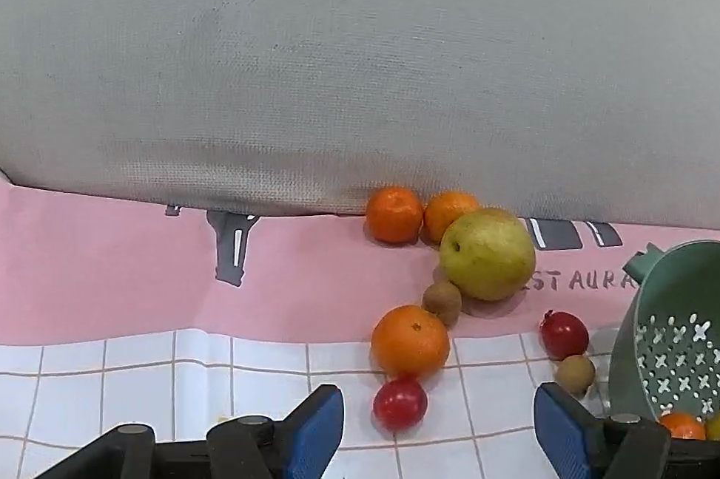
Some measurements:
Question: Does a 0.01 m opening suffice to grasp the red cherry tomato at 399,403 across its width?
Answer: no

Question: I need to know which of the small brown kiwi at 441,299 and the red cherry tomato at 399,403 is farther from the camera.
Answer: the small brown kiwi

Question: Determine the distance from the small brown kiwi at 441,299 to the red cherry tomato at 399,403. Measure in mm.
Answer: 80 mm

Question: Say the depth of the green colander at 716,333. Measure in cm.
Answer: 40.1 cm

